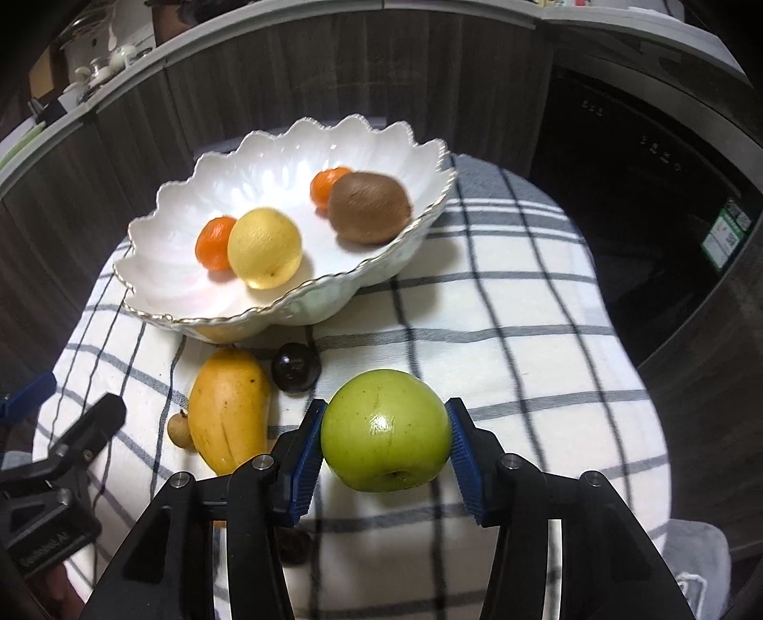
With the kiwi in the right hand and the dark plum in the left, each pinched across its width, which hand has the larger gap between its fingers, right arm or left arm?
Right arm.

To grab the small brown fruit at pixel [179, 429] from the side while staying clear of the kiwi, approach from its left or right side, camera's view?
Left.

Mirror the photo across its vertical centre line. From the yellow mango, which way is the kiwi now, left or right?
Left.

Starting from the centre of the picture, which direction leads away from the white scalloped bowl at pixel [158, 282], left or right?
Right.

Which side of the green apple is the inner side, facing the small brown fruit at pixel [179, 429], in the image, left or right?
Left.

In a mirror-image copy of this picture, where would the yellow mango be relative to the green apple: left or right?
Right.

